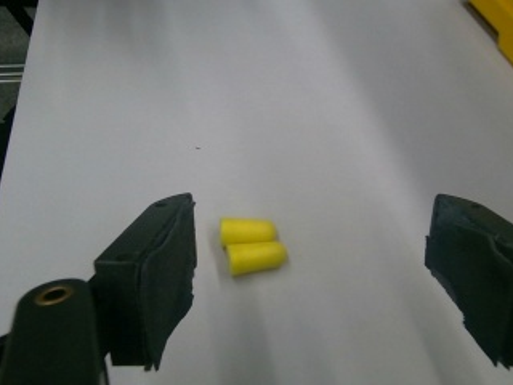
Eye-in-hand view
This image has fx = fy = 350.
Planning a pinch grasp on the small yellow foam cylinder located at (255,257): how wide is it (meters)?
0.01
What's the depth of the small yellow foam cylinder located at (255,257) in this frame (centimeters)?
14
